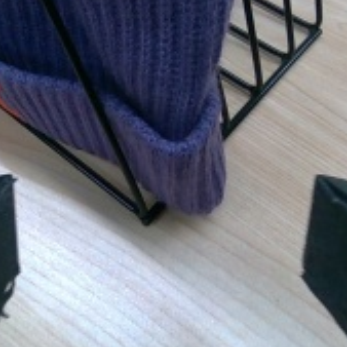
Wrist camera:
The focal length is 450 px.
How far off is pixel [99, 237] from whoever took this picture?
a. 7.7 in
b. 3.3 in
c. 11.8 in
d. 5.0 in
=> a. 7.7 in
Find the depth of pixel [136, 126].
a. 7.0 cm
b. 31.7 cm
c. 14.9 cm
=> c. 14.9 cm
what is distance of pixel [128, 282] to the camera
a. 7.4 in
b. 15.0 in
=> a. 7.4 in
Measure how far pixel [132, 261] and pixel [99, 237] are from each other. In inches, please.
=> 0.7 in
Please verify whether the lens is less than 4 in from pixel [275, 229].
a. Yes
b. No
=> b. No
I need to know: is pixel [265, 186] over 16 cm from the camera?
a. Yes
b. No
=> a. Yes
